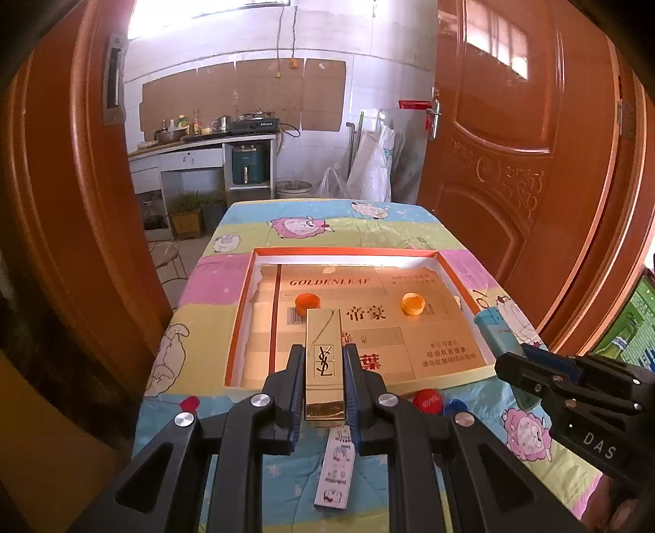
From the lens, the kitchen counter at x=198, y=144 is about 1265 millimetres away.
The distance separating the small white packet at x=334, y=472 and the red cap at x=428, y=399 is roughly 111 millimetres.
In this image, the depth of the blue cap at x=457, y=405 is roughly 204 millimetres.
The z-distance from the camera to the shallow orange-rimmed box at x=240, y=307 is 268 millimetres.
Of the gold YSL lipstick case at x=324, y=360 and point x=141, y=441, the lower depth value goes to the gold YSL lipstick case at x=324, y=360.
